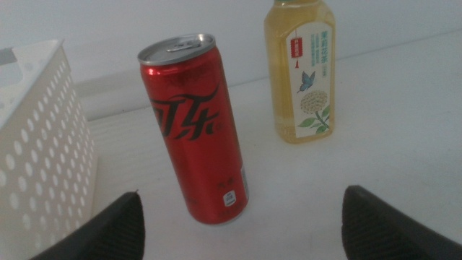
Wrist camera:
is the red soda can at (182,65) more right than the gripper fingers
Nope.
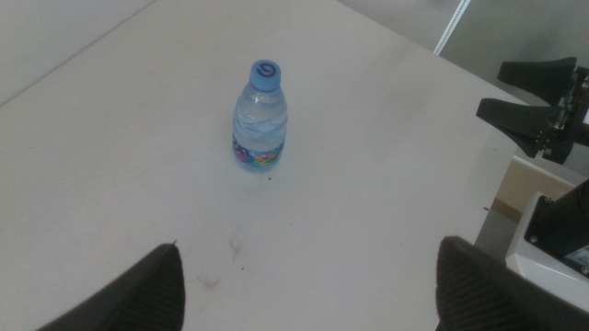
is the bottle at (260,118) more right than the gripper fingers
Nope.
